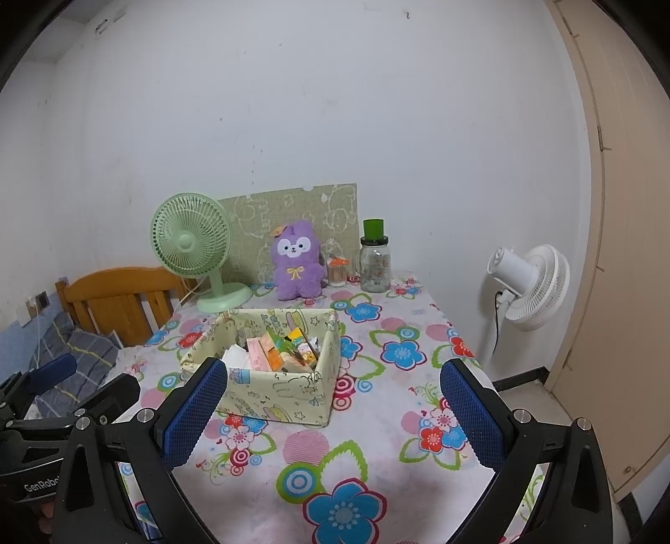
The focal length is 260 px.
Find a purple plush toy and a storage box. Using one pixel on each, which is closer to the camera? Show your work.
Purple plush toy: pixel (298, 273), depth ≈ 65.5 cm
Storage box: pixel (292, 397), depth ≈ 27.9 cm
Comparison: 27.9 < 65.5
Closer to the camera: storage box
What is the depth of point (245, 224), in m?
0.74
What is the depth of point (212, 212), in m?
0.52
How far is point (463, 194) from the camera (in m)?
0.70
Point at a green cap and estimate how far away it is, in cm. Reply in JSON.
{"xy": [373, 227], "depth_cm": 61.4}
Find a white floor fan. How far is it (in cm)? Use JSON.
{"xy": [536, 280], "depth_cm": 59.2}
